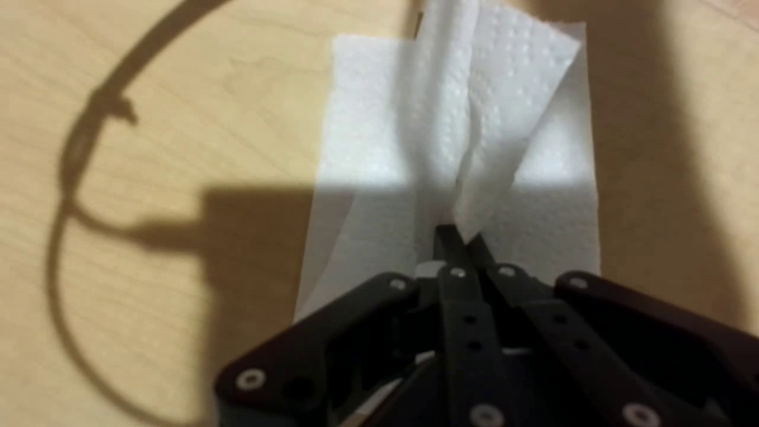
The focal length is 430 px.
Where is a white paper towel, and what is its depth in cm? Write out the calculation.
Position in the image: (439, 125)
Endpoints: (321, 161), (591, 141)
Apparent size = √((591 − 321)² + (161 − 141)²) = 271 px
Actual size ≈ 10.8 cm
Depth = focal length × actual size ÷ apparent size = 430 × 10.8 ÷ 271 = 17.1 cm
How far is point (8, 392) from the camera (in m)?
0.188
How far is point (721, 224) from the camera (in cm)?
17.4
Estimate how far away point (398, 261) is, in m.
0.176
